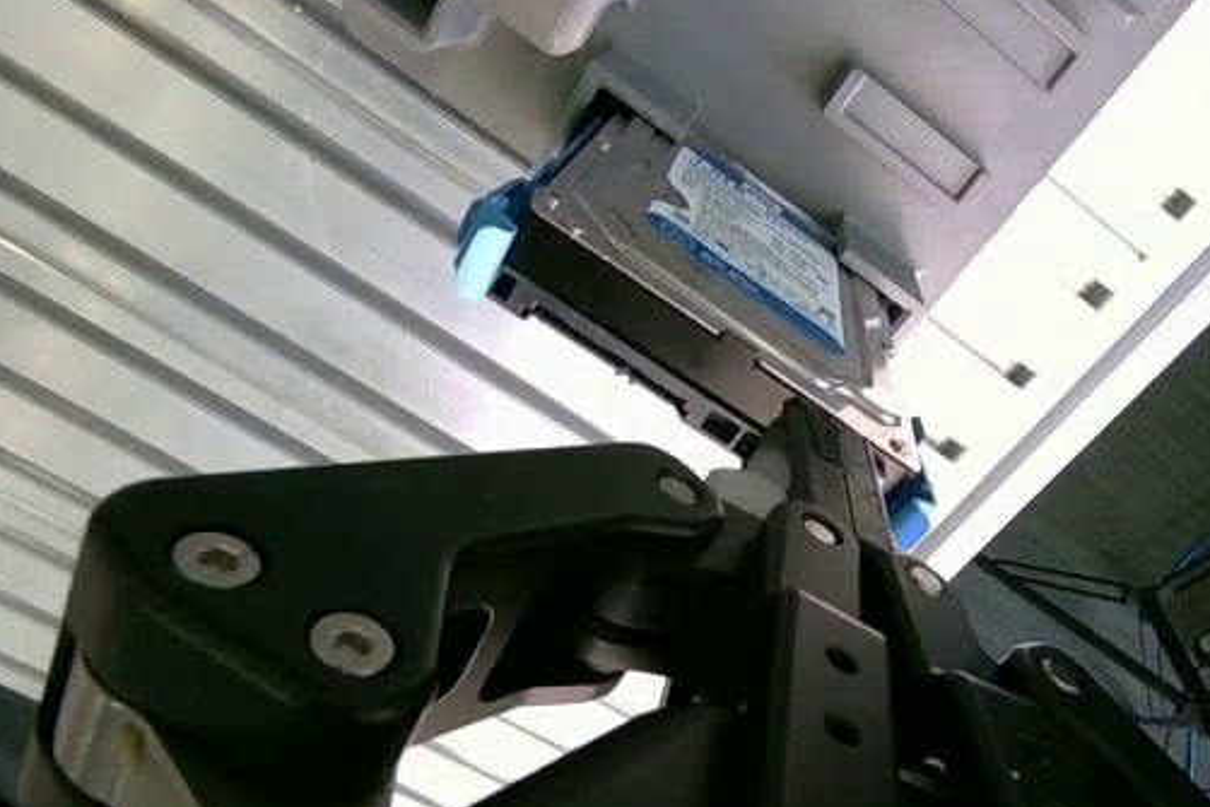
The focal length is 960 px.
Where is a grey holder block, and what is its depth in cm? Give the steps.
Position in the image: (861, 109)
Edges: (836, 87), (971, 196)
Size in pixels = √((971 - 836)² + (196 - 87)²) = 174 px
Real size ≈ 5.6 cm
Distance from the camera = focal length · real size / size in pixels = 960 · 5.6 / 174 = 30.9 cm
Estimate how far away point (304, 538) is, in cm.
8.1
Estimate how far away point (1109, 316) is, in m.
0.351
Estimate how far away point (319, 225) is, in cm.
34.6
